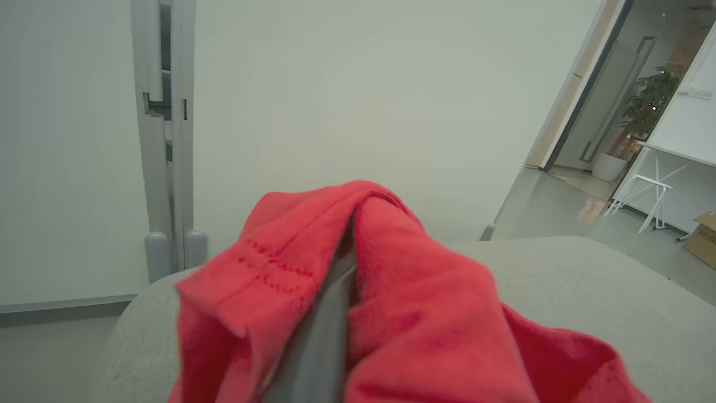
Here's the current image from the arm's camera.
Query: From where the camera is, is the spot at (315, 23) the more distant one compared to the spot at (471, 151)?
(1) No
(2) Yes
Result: (1) No
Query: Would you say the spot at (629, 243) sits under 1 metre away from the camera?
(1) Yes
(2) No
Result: (2) No
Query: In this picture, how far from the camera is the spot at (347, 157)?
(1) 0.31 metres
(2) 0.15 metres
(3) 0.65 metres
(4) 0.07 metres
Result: (3) 0.65 metres
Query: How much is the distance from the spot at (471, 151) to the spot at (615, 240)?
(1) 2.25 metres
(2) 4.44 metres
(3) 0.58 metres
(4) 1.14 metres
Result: (1) 2.25 metres
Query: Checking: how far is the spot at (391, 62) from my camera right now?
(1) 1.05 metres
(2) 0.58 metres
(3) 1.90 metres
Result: (2) 0.58 metres
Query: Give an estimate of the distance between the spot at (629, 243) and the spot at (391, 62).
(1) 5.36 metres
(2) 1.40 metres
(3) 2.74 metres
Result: (3) 2.74 metres
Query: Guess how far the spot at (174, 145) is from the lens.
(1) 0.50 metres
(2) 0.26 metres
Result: (1) 0.50 metres
